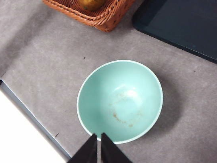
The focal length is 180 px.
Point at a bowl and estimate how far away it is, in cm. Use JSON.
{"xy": [119, 100], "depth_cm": 30.2}
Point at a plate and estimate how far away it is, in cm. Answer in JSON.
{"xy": [184, 22], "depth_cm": 30.5}
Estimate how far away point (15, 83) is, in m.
0.405
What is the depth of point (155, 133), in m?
0.267
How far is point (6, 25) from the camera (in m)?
0.498
